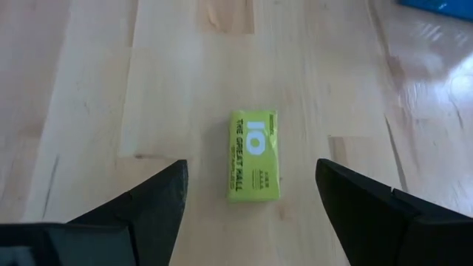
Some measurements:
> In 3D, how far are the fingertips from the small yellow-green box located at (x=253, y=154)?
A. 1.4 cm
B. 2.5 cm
B. 2.5 cm
